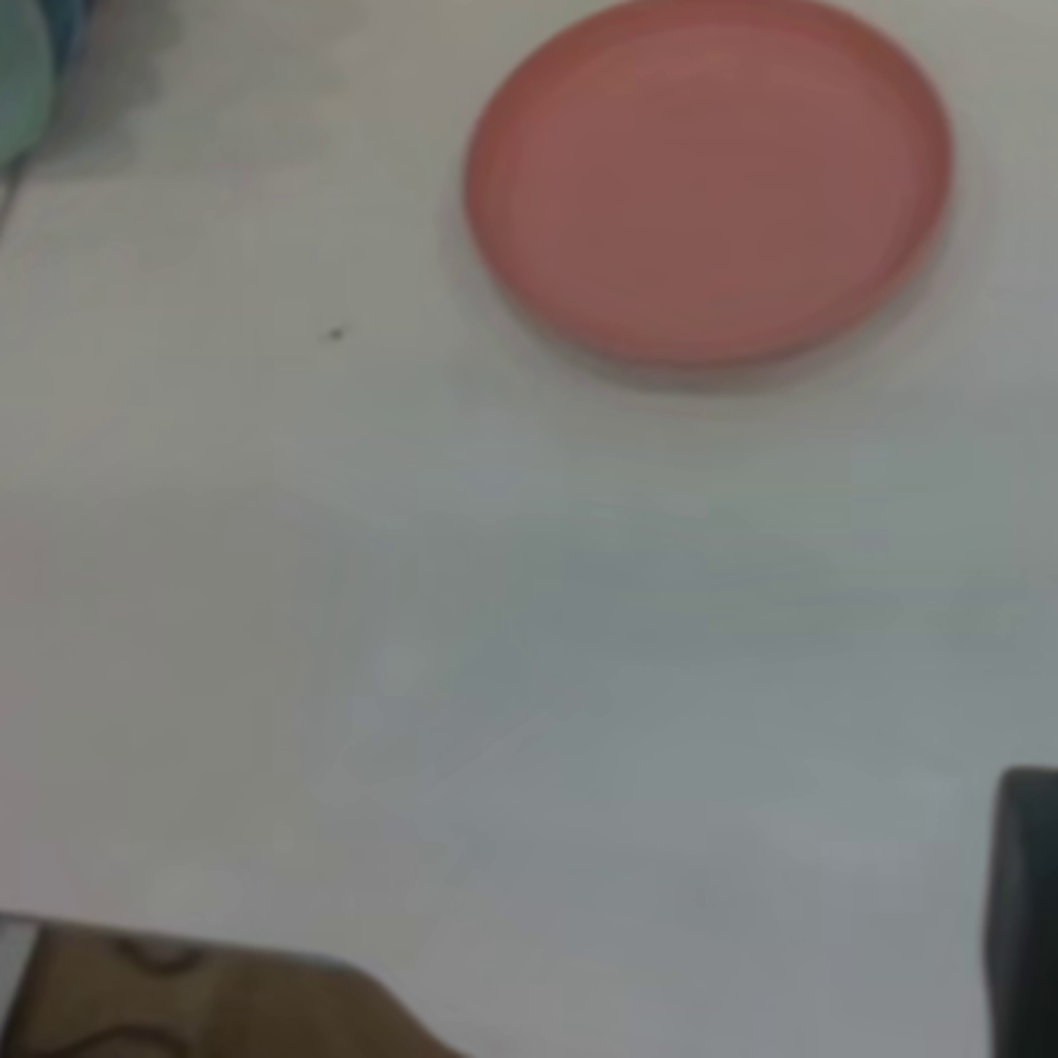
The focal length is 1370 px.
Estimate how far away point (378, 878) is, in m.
0.460
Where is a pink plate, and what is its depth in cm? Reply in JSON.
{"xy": [710, 175], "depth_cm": 58.1}
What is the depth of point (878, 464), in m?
0.514
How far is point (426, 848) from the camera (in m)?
0.463
